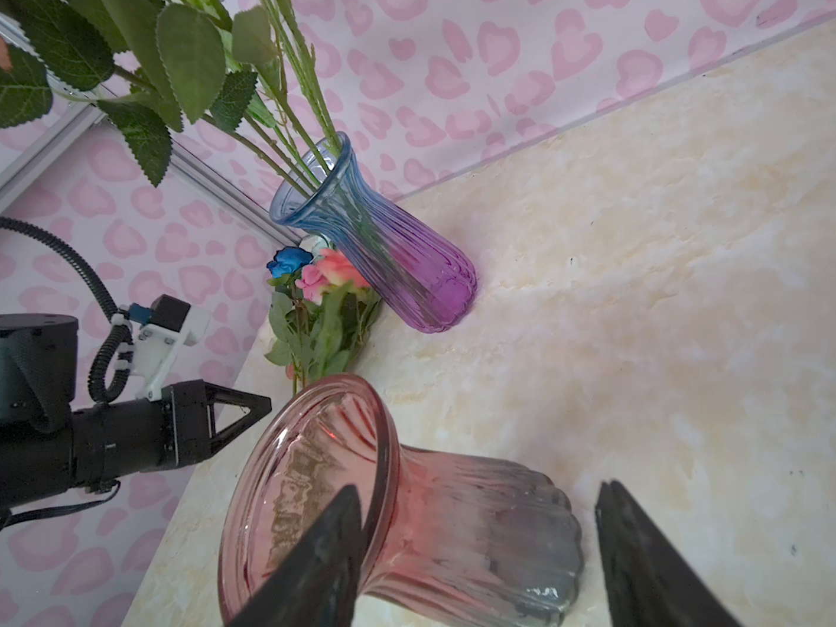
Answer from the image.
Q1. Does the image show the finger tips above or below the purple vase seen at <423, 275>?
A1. Below

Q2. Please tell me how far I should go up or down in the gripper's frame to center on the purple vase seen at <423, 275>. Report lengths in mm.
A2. Down 103 millimetres

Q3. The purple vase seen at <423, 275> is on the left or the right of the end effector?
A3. Left

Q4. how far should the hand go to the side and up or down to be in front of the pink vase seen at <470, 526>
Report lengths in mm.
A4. Left 2 millimetres / down 118 millimetres

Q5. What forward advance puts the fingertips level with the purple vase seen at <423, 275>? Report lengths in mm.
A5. Approx. 324 millimetres

